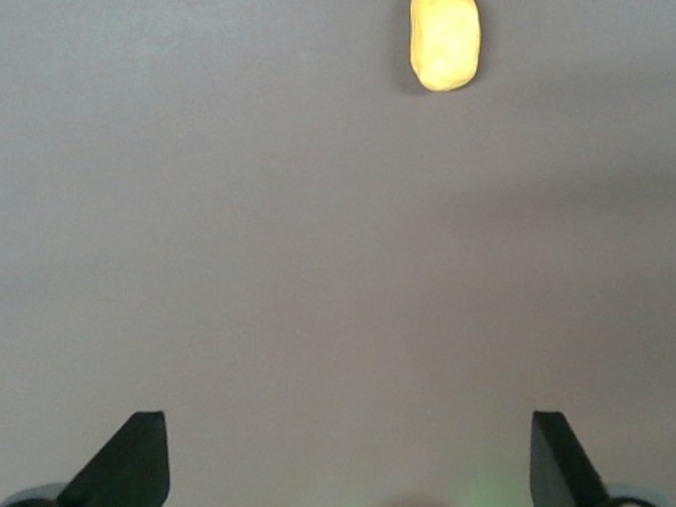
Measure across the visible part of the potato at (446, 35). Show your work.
Actual span ~ 5.8 cm
Endpoints: (411, 35), (480, 35)
Apparent span = 480 - 411 = 69 px
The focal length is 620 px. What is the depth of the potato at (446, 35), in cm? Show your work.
Depth = focal length * actual span / apparent span = 620 * 5.8 / 69 = 52.1 cm
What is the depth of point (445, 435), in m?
0.664
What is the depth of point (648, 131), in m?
0.572
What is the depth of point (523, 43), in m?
0.555
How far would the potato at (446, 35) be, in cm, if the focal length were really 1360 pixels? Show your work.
Depth = focal length * actual span / apparent span = 1360 * 5.8 / 69 = 114.3 cm
